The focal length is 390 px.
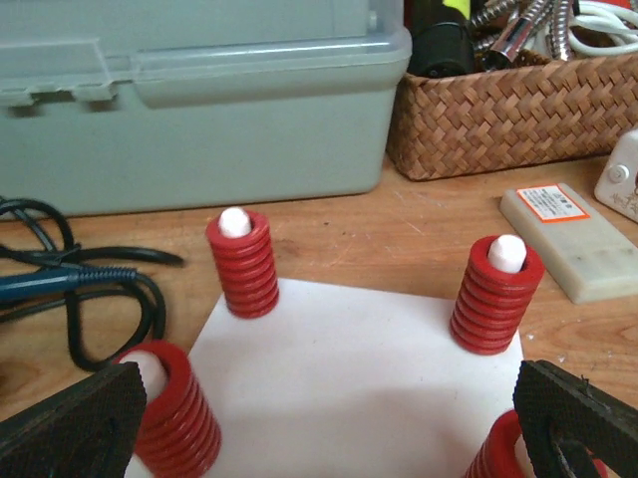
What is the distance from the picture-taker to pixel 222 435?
0.527 feet

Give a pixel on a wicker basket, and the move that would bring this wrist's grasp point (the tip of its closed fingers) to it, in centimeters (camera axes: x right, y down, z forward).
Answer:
(508, 119), offset (14.0, -12.9, 20.1)

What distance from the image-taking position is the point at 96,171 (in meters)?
0.270

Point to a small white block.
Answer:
[573, 234]

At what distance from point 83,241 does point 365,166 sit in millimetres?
218

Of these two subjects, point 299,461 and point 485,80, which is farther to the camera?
point 485,80

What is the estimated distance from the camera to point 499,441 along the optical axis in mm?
102

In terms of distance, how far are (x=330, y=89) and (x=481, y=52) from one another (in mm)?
173

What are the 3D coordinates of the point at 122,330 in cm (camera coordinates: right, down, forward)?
(-11.8, 5.0, 22.3)

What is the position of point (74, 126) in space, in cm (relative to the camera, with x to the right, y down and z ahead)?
(-16.0, -7.4, 24.4)

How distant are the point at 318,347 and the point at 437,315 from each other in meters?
0.064

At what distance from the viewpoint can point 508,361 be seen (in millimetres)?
180

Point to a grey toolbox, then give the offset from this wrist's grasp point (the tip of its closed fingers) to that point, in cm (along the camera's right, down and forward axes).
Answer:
(199, 90), offset (-7.6, -12.6, 13.6)

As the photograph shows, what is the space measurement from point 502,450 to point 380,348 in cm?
9.2

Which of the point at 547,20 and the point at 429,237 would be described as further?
the point at 547,20

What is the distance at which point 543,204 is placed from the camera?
0.878ft

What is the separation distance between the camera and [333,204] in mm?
309

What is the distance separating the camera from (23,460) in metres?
0.060

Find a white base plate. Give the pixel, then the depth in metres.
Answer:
(349,368), 0.182 metres

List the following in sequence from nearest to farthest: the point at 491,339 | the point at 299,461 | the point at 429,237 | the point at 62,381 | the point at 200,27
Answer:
the point at 299,461 < the point at 491,339 < the point at 62,381 < the point at 200,27 < the point at 429,237

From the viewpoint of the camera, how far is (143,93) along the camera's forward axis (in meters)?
0.229
